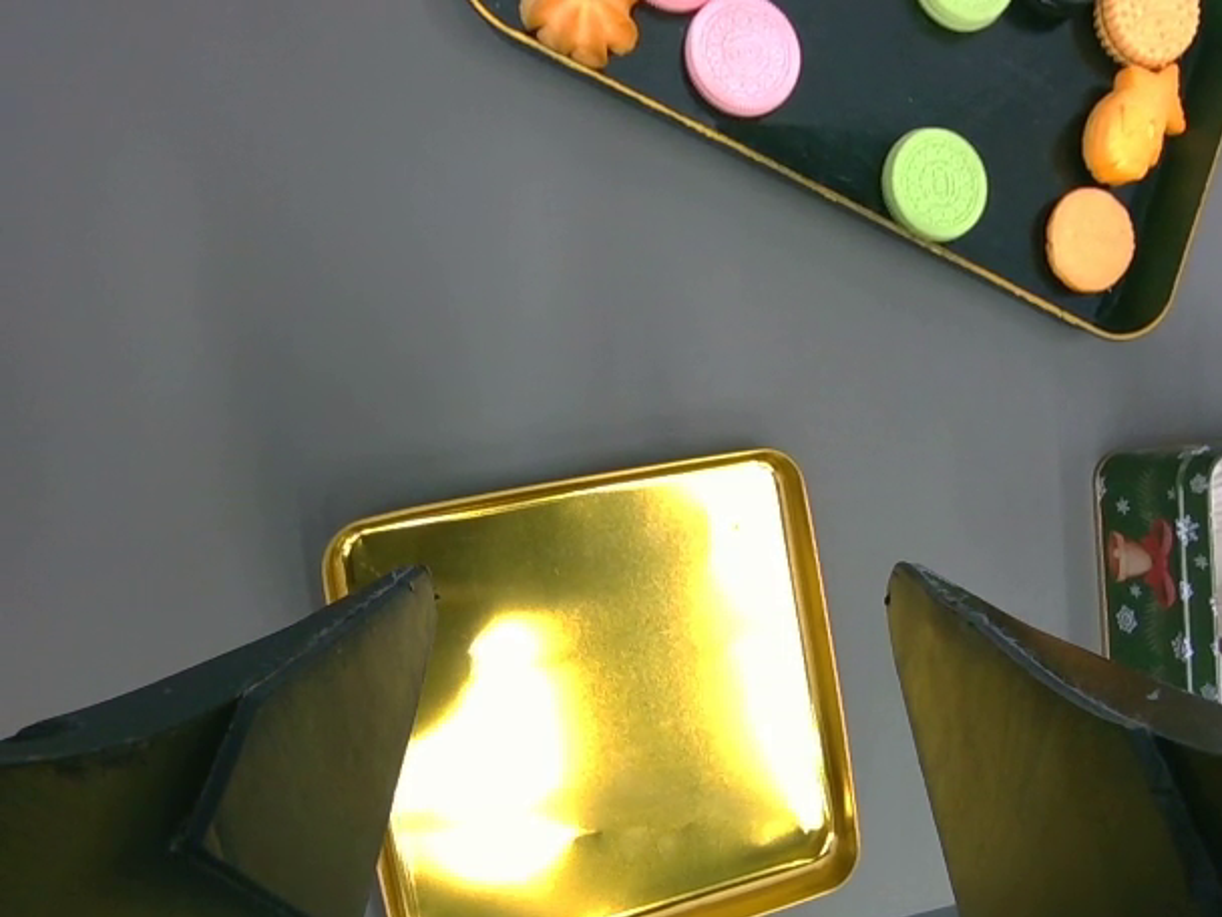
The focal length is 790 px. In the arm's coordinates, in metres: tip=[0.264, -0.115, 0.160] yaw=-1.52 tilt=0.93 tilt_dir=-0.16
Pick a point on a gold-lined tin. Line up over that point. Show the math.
Gold-lined tin: pixel (628, 783)
Where the gripper would land: (560, 549)
Offset right in the image: about 0.027 m
Offset up in the image: about -0.088 m
Image right, in the arm's axes = (cos(yaw), sin(yaw)) = (cos(-1.52), sin(-1.52)) = (0.051, -0.999)
Image up, in the arm's axes = (-sin(yaw), cos(yaw)) = (0.999, 0.051)
Move = offset right * image right + offset up * image up = 0.027 * (0.051, -0.999) + (-0.088) * (0.999, 0.051) = (-0.087, -0.031) m
Target = tip + move = (0.264, -0.115) + (-0.087, -0.031) = (0.177, -0.146) m
Length of the move = sqrt((-0.087)^2 + (-0.031)^2) = 0.092 m
Lined up before moving (within 0.02 m)? 0.092 >= 0.02, so no
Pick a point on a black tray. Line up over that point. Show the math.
Black tray: pixel (1015, 85)
Where the gripper would land: (560, 549)
Offset right in the image: about 0.191 m
Offset up in the image: about 0.193 m
Image right, in the arm's axes = (cos(yaw), sin(yaw)) = (cos(-1.52), sin(-1.52)) = (0.051, -0.999)
Image up, in the arm's axes = (-sin(yaw), cos(yaw)) = (0.999, 0.051)
Move = offset right * image right + offset up * image up = 0.191 * (0.051, -0.999) + 0.193 * (0.999, 0.051) = (0.203, -0.181) m
Target = tip + move = (0.264, -0.115) + (0.203, -0.181) = (0.467, -0.296) m
Length of the move = sqrt(0.203^2 + (-0.181)^2) = 0.272 m
Lined up before moving (within 0.02 m)? 0.272 >= 0.02, so no
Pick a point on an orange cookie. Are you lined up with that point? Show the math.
Orange cookie: pixel (1088, 232)
Where the gripper would land: (560, 549)
Offset right in the image: about 0.222 m
Offset up in the image: about 0.131 m
Image right, in the arm's axes = (cos(yaw), sin(yaw)) = (cos(-1.52), sin(-1.52)) = (0.051, -0.999)
Image up, in the arm's axes = (-sin(yaw), cos(yaw)) = (0.999, 0.051)
Move = offset right * image right + offset up * image up = 0.222 * (0.051, -0.999) + 0.131 * (0.999, 0.051) = (0.142, -0.215) m
Target = tip + move = (0.264, -0.115) + (0.142, -0.215) = (0.406, -0.330) m
Length of the move = sqrt(0.142^2 + (-0.215)^2) = 0.258 m
Lined up (within 0.02 m)? 0.258 >= 0.02, so no
